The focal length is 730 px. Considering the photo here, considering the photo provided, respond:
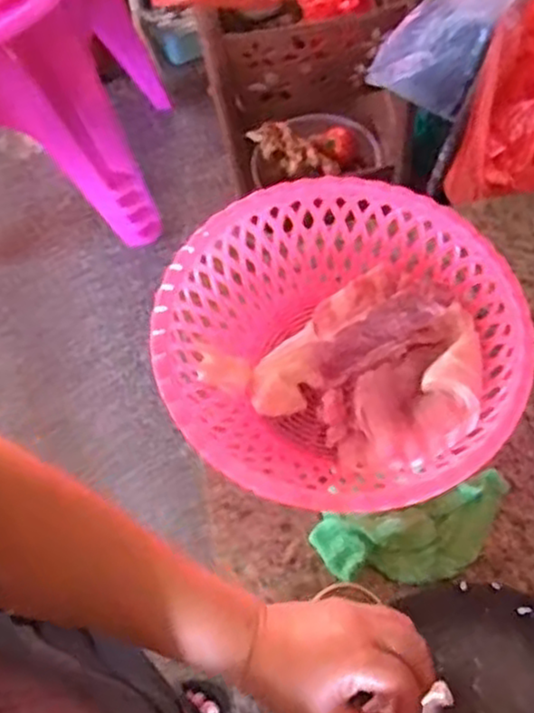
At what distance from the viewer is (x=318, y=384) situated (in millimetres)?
661

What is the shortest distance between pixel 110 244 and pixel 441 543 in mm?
1208

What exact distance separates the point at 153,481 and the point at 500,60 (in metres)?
0.954

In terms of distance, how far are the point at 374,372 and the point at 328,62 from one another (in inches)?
21.73

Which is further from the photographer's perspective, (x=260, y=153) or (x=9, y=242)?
(x=9, y=242)

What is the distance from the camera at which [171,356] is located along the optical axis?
605mm

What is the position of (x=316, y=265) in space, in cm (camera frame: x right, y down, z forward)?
(4.9, -9.0, 71.2)

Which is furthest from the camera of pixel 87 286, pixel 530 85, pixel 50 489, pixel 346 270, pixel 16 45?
pixel 87 286

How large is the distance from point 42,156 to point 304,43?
95.6 cm

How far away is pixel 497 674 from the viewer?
0.523 meters

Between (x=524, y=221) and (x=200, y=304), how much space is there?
1.173ft

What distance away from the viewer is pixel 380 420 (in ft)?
1.972

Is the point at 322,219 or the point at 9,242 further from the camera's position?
the point at 9,242

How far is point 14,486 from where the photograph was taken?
0.400 metres

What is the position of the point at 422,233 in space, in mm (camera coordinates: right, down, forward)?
(145, -115, 674)

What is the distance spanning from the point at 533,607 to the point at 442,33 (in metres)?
0.620

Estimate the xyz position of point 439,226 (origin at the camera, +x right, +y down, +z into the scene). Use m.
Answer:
(0.159, -0.120, 0.661)

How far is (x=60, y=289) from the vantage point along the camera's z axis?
1587 millimetres

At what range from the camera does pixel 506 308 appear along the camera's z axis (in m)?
0.616

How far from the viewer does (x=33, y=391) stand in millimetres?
1502

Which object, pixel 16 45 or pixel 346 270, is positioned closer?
pixel 346 270

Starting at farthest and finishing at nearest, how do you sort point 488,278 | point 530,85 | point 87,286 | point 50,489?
point 87,286 → point 530,85 → point 488,278 → point 50,489

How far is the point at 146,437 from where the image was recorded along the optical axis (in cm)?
144.6
